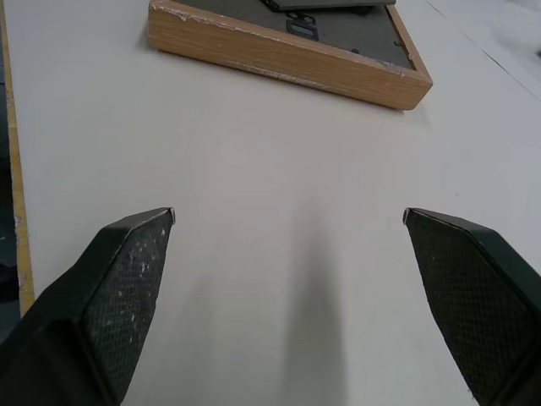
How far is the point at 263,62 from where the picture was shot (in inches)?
7.27

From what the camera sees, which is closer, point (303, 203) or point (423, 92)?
point (303, 203)

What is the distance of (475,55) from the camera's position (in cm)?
31.7

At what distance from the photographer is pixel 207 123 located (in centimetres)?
16.1

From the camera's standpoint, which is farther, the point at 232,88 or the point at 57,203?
the point at 232,88

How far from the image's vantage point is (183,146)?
0.484 feet

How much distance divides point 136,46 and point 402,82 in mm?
154

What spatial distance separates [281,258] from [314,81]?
0.117m

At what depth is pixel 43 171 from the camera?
0.398 feet

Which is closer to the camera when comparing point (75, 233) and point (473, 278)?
point (473, 278)

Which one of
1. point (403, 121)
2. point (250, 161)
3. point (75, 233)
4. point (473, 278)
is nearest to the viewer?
point (473, 278)

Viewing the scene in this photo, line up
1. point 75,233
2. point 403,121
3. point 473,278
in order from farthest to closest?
point 403,121 → point 75,233 → point 473,278

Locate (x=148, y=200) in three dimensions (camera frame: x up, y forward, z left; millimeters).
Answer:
(1, 126, 45)

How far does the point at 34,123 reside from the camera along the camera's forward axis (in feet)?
0.433

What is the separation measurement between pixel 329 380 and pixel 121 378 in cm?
7.0

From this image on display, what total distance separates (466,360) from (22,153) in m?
0.153

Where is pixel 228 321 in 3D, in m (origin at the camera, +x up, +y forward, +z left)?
(-0.039, 0.110, 0.012)

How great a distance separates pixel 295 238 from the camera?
136 mm

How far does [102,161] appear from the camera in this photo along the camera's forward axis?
0.430 feet

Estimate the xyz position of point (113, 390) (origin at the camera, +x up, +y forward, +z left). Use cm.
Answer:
(-3.5, 6.2, 2.8)

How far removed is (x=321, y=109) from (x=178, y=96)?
0.083 metres

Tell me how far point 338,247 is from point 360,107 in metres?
0.110

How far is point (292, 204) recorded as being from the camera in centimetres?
14.7
